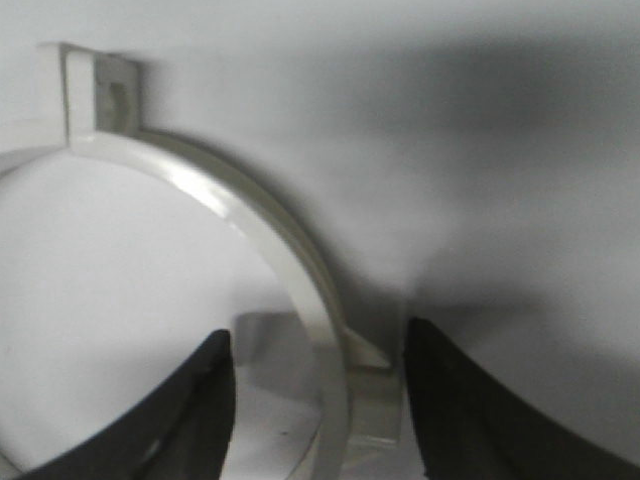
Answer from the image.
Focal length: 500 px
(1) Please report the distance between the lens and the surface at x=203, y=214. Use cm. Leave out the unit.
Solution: 12.2
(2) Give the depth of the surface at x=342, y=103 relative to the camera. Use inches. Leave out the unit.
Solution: 4.3
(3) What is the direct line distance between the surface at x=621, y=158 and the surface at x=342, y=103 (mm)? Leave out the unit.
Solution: 61
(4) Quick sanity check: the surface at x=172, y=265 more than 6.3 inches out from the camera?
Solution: nope
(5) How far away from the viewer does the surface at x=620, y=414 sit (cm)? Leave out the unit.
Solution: 11.9
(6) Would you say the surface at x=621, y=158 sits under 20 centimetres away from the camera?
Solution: yep
